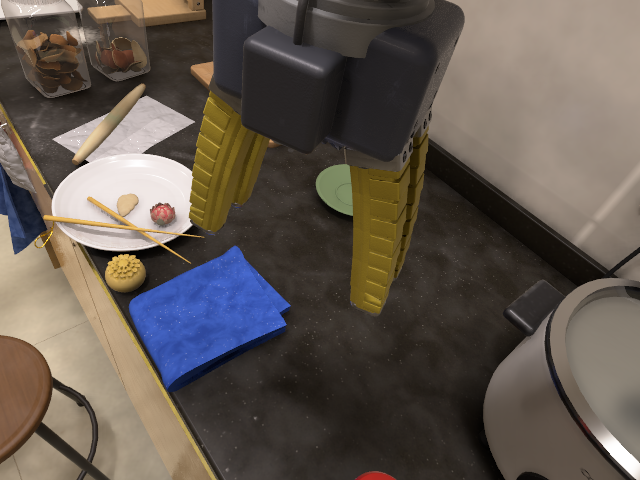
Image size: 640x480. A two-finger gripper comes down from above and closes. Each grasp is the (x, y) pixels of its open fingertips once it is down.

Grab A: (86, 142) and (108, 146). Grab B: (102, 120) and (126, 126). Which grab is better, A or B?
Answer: B

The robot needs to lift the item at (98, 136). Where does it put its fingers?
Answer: [[94, 122], [132, 127]]

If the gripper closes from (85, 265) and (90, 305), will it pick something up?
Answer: No

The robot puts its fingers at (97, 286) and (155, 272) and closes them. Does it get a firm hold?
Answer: Yes

